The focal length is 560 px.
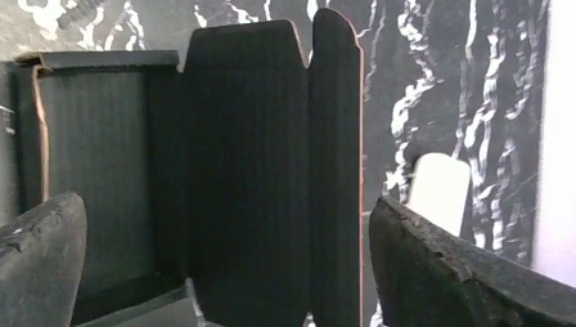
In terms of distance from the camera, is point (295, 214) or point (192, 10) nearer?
point (295, 214)

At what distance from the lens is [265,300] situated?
0.913 feet

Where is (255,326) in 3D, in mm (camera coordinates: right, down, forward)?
(-18, 83, 289)

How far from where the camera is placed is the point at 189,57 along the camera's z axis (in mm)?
289

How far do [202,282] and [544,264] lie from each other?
1.593ft

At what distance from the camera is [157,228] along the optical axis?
0.315 m

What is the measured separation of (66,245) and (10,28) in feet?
0.553

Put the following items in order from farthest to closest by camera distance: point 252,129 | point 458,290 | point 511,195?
point 511,195, point 252,129, point 458,290

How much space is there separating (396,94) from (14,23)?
0.966 feet

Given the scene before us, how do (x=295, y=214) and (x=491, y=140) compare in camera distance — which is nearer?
(x=295, y=214)

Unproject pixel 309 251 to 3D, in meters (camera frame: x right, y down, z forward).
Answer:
(0.009, 0.039, 0.254)

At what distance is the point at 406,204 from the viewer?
18.79 inches

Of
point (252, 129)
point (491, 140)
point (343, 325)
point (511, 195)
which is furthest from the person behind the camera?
point (511, 195)

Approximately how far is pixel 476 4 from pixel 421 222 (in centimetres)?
44.3

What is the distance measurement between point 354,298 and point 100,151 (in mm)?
151

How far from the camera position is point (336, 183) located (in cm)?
23.5

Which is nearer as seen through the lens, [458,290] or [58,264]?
[458,290]

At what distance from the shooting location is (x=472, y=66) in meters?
0.523

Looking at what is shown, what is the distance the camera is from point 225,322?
0.303m

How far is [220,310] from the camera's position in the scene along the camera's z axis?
30.2 cm

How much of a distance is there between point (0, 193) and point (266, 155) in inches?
5.14

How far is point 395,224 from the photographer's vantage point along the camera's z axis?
133mm

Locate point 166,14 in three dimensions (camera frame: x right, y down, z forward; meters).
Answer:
(-0.069, -0.084, 0.308)
